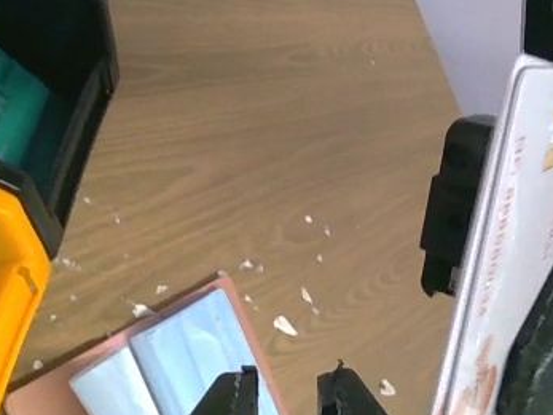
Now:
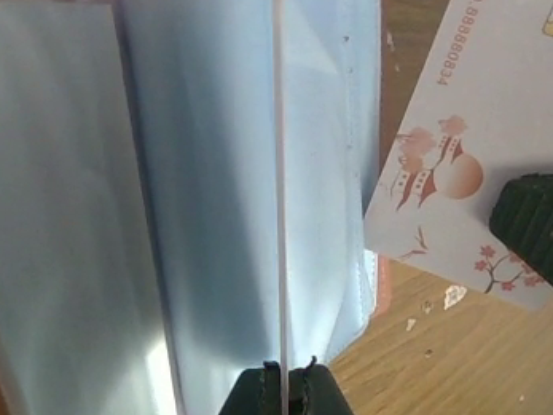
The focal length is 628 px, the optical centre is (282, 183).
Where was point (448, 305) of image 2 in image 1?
hidden
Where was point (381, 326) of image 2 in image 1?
out of view
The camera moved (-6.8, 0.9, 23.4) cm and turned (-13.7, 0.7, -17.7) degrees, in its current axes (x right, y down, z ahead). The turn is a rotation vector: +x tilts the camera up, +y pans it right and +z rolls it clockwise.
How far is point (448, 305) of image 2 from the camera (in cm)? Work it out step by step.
In image 1: hidden, so can't triangulate
Depth by eye ≈ 23.8 cm
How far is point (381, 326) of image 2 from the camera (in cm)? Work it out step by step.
In image 1: out of view, so can't triangulate
Depth by eye ≈ 20.3 cm
